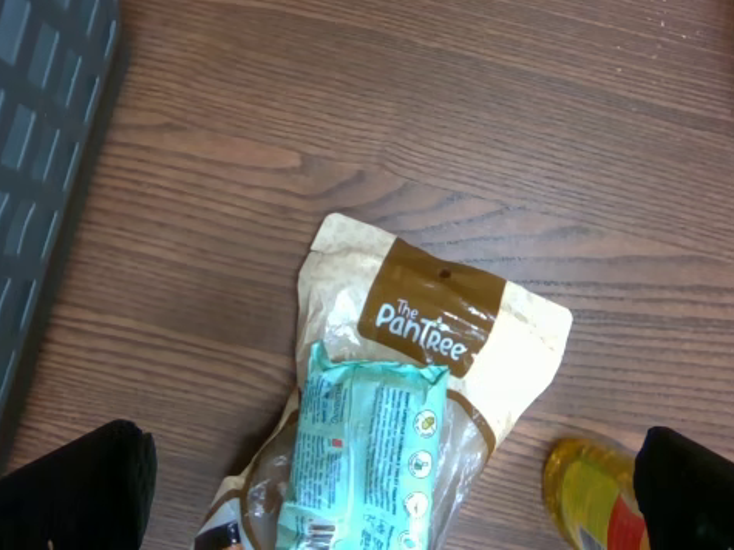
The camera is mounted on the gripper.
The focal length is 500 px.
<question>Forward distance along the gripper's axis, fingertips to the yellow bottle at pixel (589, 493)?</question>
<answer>10.8 cm</answer>
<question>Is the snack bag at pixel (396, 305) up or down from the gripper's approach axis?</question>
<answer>down</answer>
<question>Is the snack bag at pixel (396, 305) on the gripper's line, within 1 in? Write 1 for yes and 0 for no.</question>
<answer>0</answer>
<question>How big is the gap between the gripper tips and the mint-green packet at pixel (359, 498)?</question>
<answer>16.8 cm</answer>
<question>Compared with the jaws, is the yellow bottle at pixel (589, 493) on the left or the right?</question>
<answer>right</answer>
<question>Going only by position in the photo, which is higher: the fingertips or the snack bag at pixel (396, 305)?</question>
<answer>the snack bag at pixel (396, 305)</answer>
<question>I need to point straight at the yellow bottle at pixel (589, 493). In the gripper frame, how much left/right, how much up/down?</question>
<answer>right: 10.3 cm; down: 14.0 cm</answer>
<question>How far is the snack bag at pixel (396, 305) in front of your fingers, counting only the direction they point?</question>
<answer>16.6 cm</answer>
